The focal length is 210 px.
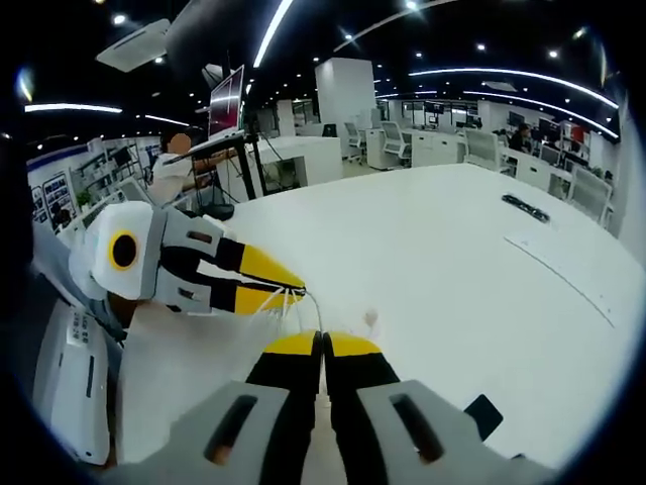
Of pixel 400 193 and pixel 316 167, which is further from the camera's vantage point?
pixel 316 167

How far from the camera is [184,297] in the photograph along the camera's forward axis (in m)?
0.140

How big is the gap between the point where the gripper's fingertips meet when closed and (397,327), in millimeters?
78

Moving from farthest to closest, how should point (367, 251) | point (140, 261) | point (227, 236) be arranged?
1. point (367, 251)
2. point (227, 236)
3. point (140, 261)

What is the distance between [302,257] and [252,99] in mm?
6151

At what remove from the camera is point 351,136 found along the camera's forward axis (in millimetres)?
4119

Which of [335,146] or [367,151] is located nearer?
[335,146]

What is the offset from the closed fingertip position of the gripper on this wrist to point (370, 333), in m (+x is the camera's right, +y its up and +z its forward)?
(0.033, -0.028, 0.047)

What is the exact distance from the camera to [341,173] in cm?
216.5

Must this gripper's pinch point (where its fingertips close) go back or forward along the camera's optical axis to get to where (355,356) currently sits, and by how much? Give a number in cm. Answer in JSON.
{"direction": "back", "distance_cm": 4.1}

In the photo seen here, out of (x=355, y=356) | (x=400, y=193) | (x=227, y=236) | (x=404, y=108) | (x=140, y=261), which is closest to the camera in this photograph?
(x=355, y=356)

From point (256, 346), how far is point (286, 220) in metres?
0.257

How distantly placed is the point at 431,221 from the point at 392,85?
6334mm

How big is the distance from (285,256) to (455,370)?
0.811ft

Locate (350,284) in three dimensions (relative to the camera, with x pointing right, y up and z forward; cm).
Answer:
(3.2, -4.9, 23.2)

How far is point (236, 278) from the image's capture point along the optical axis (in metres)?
0.261

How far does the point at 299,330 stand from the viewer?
18.5 cm

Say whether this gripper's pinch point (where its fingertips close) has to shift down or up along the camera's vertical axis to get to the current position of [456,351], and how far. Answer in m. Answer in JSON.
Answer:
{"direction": "down", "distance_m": 0.041}

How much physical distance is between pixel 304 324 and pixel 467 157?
2.584 m

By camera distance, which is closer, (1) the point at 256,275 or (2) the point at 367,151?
(1) the point at 256,275

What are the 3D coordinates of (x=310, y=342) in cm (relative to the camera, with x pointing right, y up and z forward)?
(-0.6, -5.2, 10.0)

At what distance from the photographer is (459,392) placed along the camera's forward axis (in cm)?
10.6

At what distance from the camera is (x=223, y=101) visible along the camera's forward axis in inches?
25.71

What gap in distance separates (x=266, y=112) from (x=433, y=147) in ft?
14.980

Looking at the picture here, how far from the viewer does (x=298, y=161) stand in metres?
2.121

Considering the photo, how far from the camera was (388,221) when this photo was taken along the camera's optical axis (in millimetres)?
345

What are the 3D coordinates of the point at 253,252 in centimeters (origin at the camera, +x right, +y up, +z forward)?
(-5.6, -0.9, 16.8)
